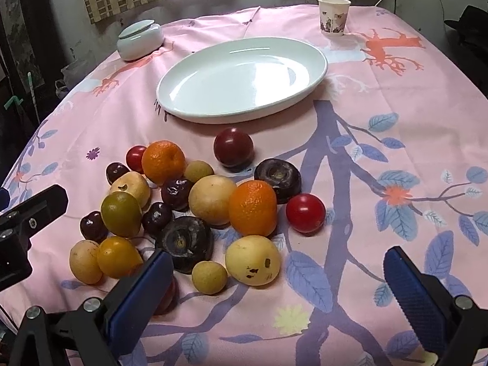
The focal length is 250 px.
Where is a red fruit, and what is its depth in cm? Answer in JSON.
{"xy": [233, 145], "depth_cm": 24.2}
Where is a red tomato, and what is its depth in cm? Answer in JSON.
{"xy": [304, 210], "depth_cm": 19.4}
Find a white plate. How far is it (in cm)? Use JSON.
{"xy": [240, 80], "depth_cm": 37.1}
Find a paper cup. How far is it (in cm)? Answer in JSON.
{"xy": [334, 10], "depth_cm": 43.8}
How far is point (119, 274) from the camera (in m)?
0.17
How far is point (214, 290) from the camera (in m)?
0.17
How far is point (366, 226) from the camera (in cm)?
20.0
